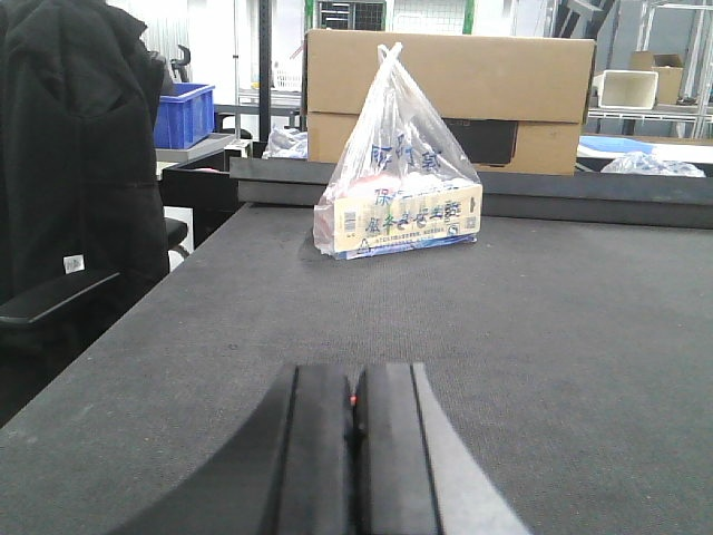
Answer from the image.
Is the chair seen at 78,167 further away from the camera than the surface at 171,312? Yes.
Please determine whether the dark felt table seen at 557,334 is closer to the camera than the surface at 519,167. Yes.
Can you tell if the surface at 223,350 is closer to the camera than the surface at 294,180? Yes.
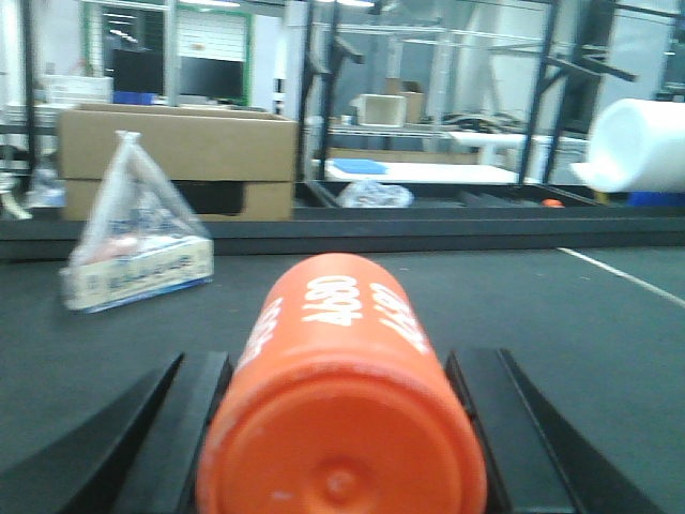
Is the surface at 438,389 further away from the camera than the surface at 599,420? No.
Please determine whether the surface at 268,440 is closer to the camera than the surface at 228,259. Yes.
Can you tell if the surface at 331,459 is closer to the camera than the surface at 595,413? Yes.
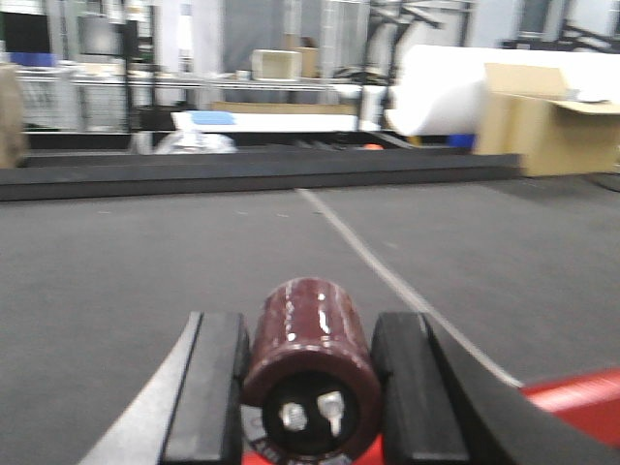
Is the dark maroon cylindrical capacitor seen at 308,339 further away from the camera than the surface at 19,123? No.
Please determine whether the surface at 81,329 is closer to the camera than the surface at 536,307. Yes.
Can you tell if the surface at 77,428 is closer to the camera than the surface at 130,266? Yes.
